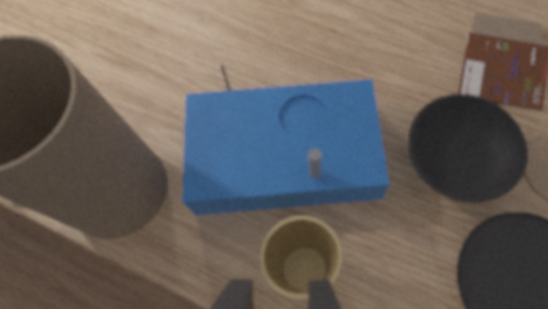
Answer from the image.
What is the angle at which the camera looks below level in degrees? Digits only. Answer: 66
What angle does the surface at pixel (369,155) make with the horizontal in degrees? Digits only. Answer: 0
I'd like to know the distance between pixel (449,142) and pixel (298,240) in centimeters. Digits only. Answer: 19.7
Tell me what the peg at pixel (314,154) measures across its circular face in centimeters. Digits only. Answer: 1.1
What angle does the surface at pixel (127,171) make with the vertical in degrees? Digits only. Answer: 0
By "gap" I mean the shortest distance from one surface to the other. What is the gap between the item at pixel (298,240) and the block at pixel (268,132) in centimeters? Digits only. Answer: 3.4
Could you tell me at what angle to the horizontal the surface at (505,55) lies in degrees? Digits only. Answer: 11
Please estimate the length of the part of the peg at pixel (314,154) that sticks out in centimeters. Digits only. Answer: 4.5
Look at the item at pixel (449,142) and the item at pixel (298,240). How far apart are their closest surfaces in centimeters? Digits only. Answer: 11.3
